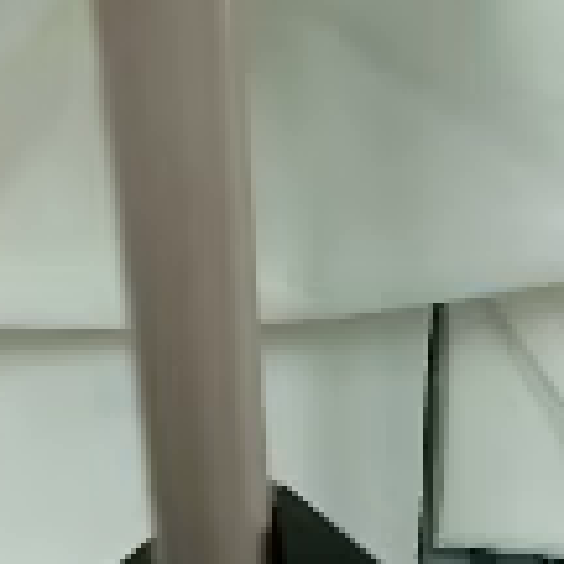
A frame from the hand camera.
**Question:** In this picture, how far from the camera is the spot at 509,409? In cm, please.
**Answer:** Approximately 31.1 cm

